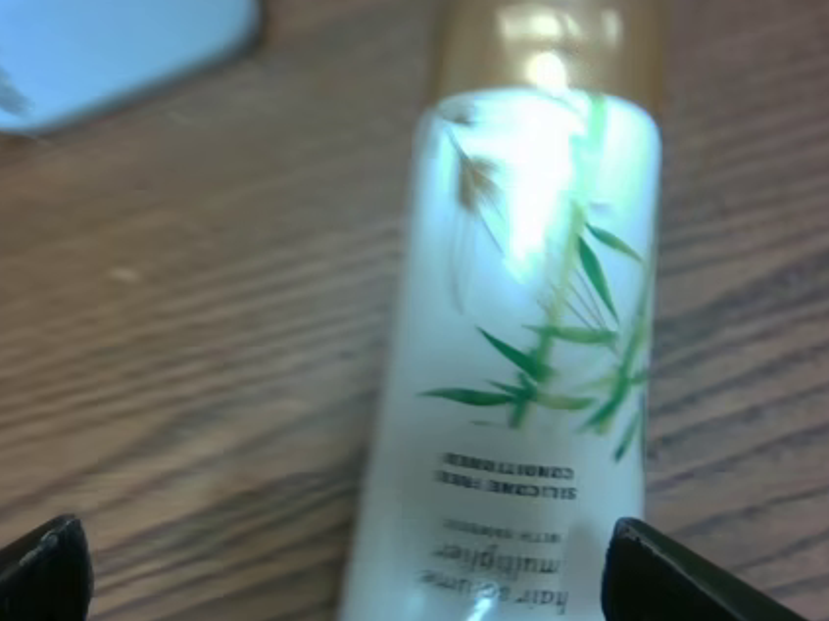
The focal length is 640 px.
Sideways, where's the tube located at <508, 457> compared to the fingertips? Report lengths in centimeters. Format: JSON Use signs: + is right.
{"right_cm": 2.9}
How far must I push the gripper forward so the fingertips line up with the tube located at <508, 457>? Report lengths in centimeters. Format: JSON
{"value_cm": 2.0}
